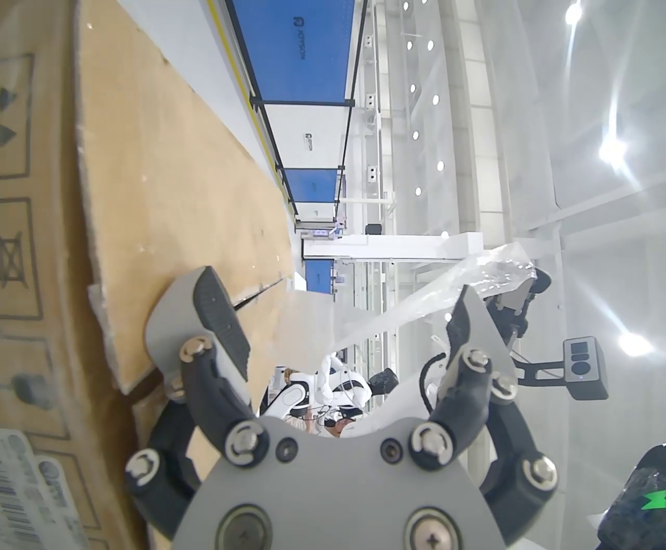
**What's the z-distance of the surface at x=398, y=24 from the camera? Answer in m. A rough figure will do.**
6.6 meters

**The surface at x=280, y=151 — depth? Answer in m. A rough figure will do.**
3.5 meters

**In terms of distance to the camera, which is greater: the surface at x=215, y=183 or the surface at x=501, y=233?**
the surface at x=501, y=233

